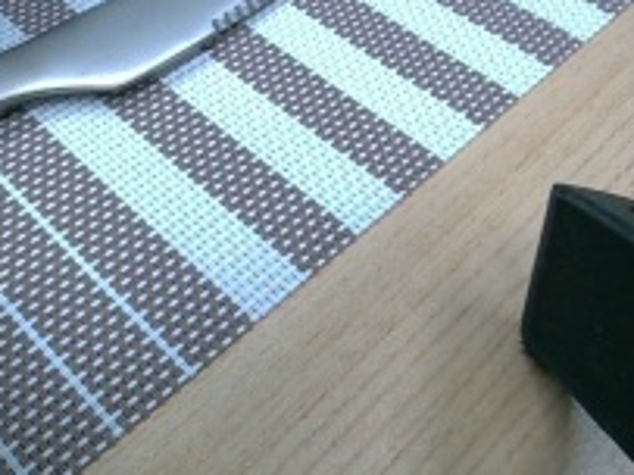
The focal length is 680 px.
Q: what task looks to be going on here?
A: Possibly handling cutlery on a placemat
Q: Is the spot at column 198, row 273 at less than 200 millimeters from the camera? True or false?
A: True
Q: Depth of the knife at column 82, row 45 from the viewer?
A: 118 millimeters
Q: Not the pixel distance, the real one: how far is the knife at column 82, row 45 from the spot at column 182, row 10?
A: 21 millimeters
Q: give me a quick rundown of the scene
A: A striped woven placemat lies on a light wood-grain surface, with a shiny metal utensil resting on it near the top left. A black object, only partly in view, sticks in from the right edge.
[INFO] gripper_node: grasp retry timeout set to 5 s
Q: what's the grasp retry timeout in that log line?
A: The grasp retry timeout is set to 5 s.
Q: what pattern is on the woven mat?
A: It has alternating dark and light stripes, with a few thin pale lines toward one end.
